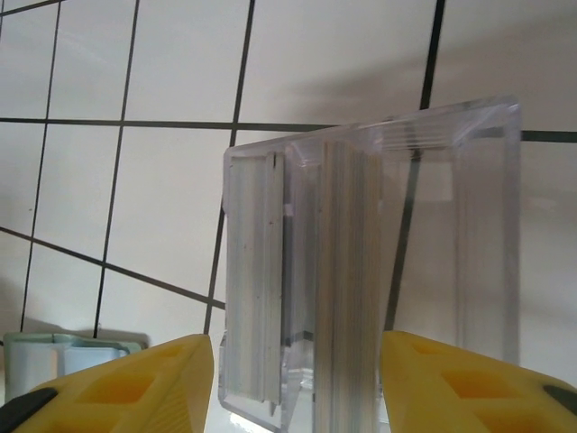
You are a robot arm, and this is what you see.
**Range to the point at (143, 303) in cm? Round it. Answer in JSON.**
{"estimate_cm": 23}

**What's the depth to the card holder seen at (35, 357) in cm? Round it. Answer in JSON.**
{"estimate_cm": 27}

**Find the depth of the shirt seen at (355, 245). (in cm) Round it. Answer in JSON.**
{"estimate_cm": null}

